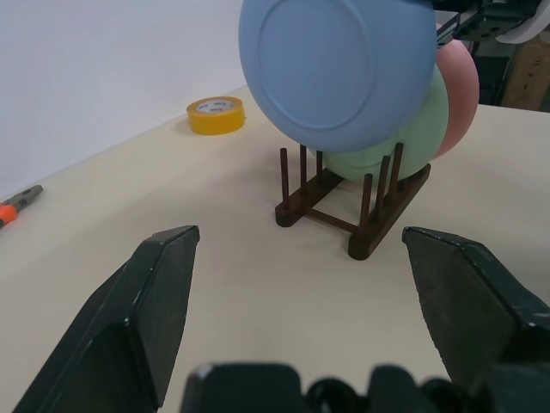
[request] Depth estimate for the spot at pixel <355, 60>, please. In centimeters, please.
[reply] 23.3 centimeters.
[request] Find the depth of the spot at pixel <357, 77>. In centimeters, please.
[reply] 23.8 centimeters.
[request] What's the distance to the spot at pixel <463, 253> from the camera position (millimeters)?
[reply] 74 millimeters.
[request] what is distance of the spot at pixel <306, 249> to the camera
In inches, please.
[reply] 13.2 inches.
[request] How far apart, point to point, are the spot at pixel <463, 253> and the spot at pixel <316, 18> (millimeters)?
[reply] 210 millimeters.
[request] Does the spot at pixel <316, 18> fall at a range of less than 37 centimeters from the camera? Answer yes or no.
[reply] Yes.
